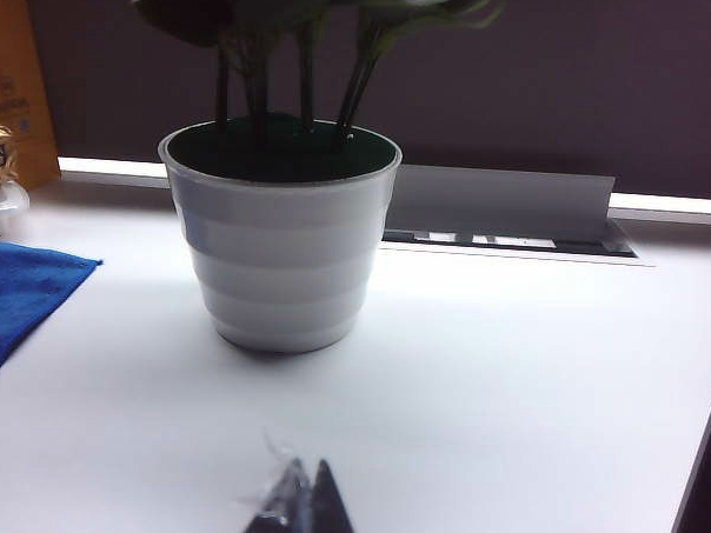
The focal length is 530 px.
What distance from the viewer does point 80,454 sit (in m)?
0.293

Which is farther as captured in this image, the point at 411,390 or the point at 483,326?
the point at 483,326

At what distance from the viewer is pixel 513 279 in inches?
19.36

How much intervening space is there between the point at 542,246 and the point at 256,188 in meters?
0.358

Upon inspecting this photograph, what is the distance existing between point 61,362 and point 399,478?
0.237 meters

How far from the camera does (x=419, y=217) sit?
60.8cm

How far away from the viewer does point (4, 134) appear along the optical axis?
528 millimetres

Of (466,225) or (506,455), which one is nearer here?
(506,455)

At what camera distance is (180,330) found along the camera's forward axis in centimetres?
40.0

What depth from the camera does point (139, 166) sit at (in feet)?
2.234

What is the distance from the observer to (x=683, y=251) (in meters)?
0.561

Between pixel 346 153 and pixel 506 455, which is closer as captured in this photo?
pixel 506 455

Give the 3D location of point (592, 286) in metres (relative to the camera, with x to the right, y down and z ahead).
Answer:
(0.216, 0.018, 0.486)

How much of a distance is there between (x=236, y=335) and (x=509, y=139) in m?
0.413

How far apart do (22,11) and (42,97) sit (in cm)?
9.3

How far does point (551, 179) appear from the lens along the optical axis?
598 millimetres

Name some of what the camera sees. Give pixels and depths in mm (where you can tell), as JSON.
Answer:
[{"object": "grey cable tray", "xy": [503, 213]}, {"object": "white table", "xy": [503, 385], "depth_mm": 358}, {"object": "white ribbed plant pot", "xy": [281, 248], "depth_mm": 322}, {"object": "blue cloth", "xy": [14, 294], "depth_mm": 427}]

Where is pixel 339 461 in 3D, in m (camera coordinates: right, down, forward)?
(-0.009, 0.108, 0.295)
